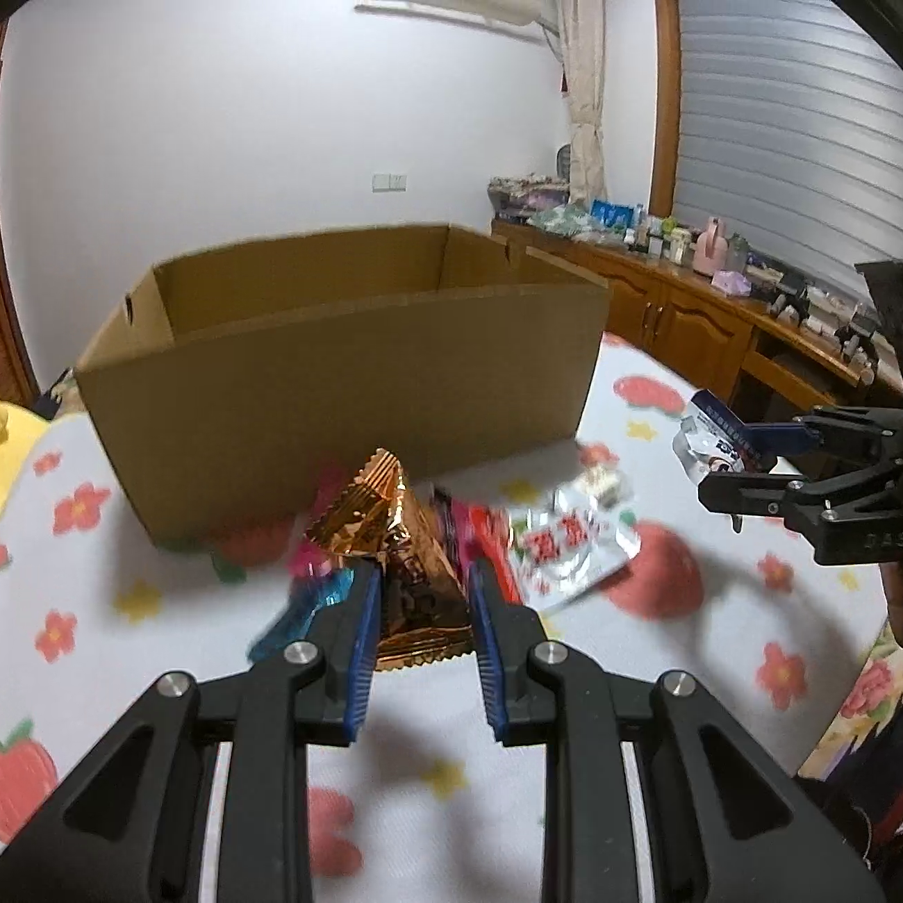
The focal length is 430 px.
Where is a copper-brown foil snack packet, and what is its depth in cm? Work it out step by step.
Pixel: (379, 519)
Opposite edges: (346, 487), (438, 660)
Size in the image = sqrt((438 - 346)**2 + (660 - 487)**2) = 196 px
Physical size ~ 5.7 cm
Distance = focal length * physical size / size in the image = 430 * 5.7 / 196 = 12.5 cm
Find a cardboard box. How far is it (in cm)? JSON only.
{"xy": [248, 368], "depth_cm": 17.3}
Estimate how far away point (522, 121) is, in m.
1.71
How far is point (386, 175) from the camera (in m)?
1.71
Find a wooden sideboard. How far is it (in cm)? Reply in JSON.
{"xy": [715, 340], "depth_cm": 108.6}
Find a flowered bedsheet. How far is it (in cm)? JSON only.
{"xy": [78, 612], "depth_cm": 17.1}
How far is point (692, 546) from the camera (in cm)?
23.1
